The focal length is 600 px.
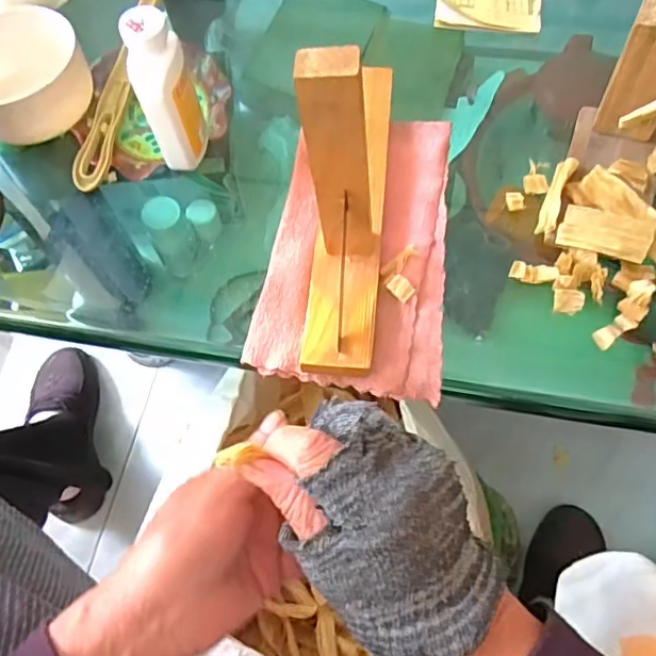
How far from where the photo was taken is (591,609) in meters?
0.431

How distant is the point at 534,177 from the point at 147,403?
2.132ft

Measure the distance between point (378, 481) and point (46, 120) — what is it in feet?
1.383

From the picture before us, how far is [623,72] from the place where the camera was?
16.50 inches

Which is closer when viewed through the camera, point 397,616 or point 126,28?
point 397,616

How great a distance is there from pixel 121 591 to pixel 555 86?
65.3 centimetres

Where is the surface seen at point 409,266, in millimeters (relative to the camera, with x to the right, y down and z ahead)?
(58, -43, 426)

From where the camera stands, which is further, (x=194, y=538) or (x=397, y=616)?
(x=194, y=538)

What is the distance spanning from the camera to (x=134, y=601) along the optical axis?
26.4cm

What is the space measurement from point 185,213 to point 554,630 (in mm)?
622

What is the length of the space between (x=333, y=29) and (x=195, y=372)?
0.777m

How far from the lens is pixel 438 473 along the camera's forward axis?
260 mm

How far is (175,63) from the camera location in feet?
1.369

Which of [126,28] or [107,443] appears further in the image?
[107,443]

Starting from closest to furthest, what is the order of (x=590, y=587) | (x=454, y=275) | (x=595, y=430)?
1. (x=590, y=587)
2. (x=454, y=275)
3. (x=595, y=430)

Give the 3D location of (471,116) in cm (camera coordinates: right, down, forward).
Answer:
(19.5, -28.8, 82.2)

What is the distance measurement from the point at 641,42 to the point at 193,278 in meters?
0.542

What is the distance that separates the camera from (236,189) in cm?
77.3

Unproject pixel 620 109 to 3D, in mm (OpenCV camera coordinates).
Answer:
(212, -159, 438)

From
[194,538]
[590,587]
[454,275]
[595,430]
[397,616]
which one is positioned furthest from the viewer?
[595,430]

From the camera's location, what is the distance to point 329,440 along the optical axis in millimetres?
255

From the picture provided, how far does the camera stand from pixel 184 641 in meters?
0.274

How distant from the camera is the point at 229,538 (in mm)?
290
